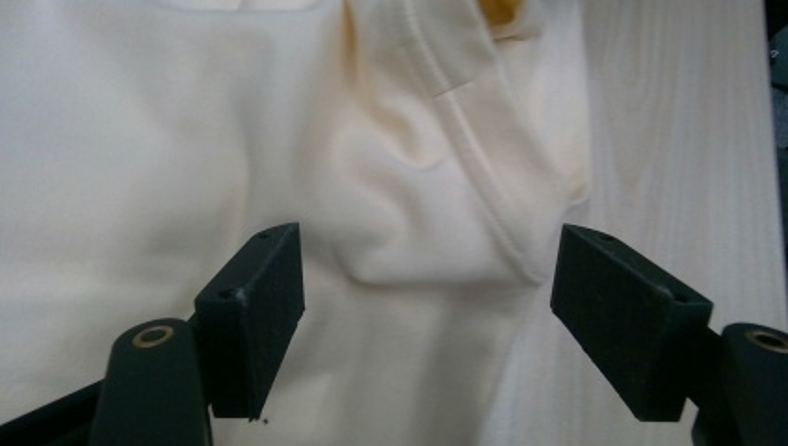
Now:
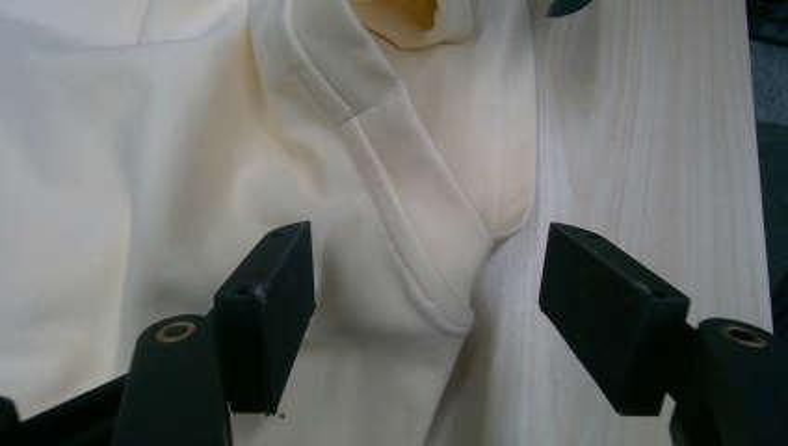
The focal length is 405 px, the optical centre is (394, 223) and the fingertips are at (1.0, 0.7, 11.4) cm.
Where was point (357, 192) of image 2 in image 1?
[448, 157]
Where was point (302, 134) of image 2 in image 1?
[396, 104]
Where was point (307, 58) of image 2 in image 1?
[419, 33]
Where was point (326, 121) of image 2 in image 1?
[421, 94]
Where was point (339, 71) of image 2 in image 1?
[445, 48]
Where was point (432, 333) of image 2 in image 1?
[515, 282]
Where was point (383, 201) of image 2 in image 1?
[474, 166]
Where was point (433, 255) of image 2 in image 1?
[522, 212]
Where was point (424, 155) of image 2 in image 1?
[517, 126]
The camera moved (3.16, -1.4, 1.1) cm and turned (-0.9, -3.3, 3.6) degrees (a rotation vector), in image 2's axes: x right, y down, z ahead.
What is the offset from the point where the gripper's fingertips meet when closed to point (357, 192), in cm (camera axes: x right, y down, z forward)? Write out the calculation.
Same point in image 1: (448, 157)
Lens distortion: small
With the camera's turn undone = (448, 157) rotated by (0.9, 3.3, -3.6) degrees = (468, 146)
Disparity in x = 468 - 357 = 111 px
Pixels from centre = 468 - 394 = 74 px
Depth = (focal length * move right - pixels from centre * move ahead) / disparity = (405 * 3.16 - 74 * 1.1) / 111 = (1279.8 - 81.4) / 111 = 1198.4 / 111 = 10.8 cm
Right of the camera = (x - centre x) * depth / focal length = (357 - 394) * 10.8 / 405 = -1.0 cm
Down from the camera = (y - centre y) * depth / focal length = (192 - 223) * 10.8 / 405 = -0.8 cm
Offset = (right, down, depth) - fingertips = (-1.0, -0.8, 10.8) - (1.0, 0.7, 11.4) = (-2.0, -1.5, -0.6) cm
Between the fingers? maybe
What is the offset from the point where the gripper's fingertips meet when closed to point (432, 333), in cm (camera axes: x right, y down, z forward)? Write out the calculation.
Same point in image 1: (515, 282)
Lens distortion: small
With the camera's turn undone = (515, 282) rotated by (0.9, 3.3, -3.6) degrees = (544, 268)
Disparity in x = 544 - 432 = 112 px
Pixels from centre = 544 - 394 = 150 px
Depth = (focal length * move right - pixels from centre * move ahead) / disparity = (405 * 3.16 - 150 * 1.1) / 112 = (1279.8 - 165) / 112 = 1114.8 / 112 = 10.0 cm
Right of the camera = (x - centre x) * depth / focal length = (432 - 394) * 10.0 / 405 = 0.9 cm
Down from the camera = (y - centre y) * depth / focal length = (333 - 223) * 10.0 / 405 = 2.7 cm
Offset = (right, down, depth) - fingertips = (0.9, 2.7, 10.0) - (1.0, 0.7, 11.4) = (-0.1, 2.0, -1.4) cm
Between the fingers? maybe
